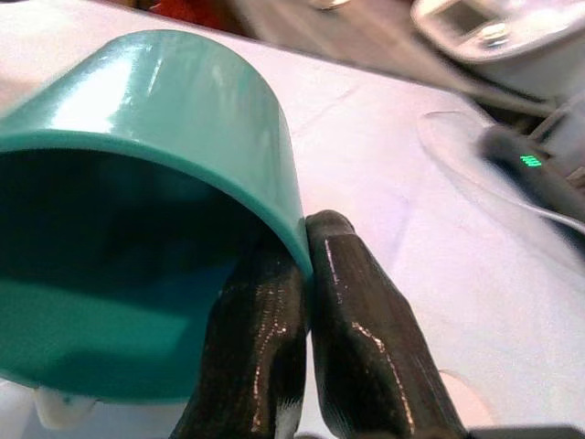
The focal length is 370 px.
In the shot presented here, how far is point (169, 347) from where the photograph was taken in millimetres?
108

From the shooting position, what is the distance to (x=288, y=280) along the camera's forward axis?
0.210ft

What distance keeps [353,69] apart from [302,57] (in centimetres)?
6.4

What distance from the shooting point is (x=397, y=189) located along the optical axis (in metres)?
0.27

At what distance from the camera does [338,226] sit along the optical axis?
0.08 meters

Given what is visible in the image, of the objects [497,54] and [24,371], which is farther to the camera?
[497,54]

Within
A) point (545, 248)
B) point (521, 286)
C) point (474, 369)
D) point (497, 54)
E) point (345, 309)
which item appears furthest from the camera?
point (497, 54)

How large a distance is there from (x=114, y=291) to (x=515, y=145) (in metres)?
0.38

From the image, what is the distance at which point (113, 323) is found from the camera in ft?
0.35

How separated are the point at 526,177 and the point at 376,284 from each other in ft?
1.15

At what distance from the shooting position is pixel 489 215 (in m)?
0.29

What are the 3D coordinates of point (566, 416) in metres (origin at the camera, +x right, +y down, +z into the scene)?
(0.138, 0.102, 0.182)

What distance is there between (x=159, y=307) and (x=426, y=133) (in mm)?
317

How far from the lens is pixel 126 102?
0.07 meters

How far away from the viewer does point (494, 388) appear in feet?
0.59

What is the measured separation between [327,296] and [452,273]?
0.627 feet

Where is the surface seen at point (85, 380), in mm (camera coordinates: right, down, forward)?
(-54, 44, 96)

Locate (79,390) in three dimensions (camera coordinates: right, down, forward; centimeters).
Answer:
(-5.5, 4.6, 9.5)

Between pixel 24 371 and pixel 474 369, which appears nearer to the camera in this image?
pixel 24 371

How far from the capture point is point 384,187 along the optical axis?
269 millimetres

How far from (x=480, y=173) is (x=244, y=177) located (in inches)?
13.10

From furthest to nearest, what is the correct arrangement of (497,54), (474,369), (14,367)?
(497,54) > (474,369) > (14,367)

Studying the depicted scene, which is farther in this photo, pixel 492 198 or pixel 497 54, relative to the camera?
pixel 497 54
